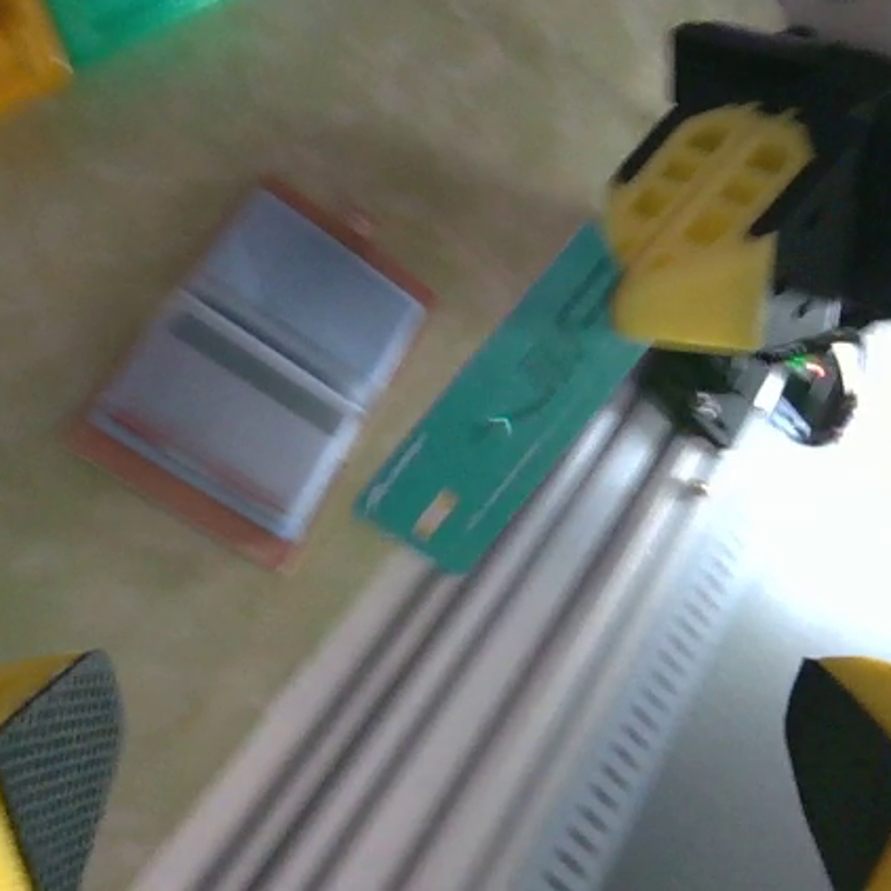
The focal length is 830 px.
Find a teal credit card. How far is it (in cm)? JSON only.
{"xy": [521, 401], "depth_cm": 20.0}
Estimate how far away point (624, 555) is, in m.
0.44
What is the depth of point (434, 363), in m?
0.41
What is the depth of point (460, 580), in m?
0.39
